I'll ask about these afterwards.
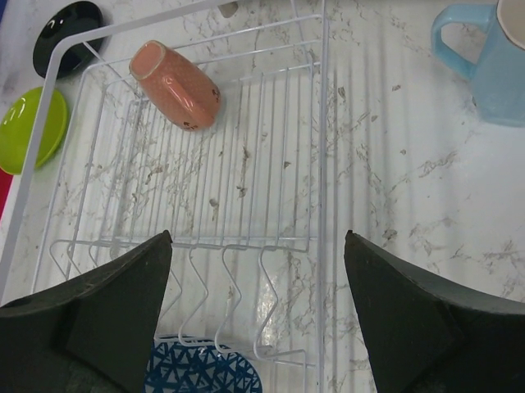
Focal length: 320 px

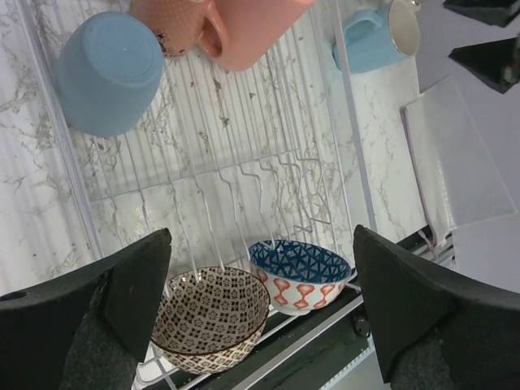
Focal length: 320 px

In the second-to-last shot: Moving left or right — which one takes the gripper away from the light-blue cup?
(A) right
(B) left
B
